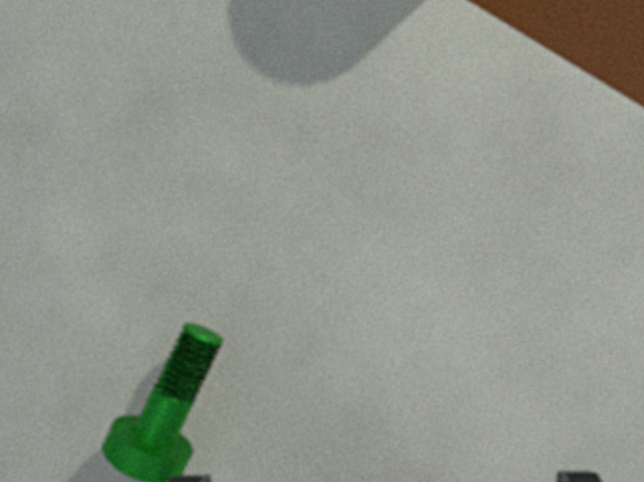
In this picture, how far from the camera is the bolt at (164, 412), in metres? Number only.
0.192

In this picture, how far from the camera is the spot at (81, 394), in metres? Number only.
0.217

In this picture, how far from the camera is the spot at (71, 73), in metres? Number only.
0.222

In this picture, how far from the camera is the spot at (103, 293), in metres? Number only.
0.216

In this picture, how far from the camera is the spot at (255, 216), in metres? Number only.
0.206

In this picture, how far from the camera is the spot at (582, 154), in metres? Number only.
0.185

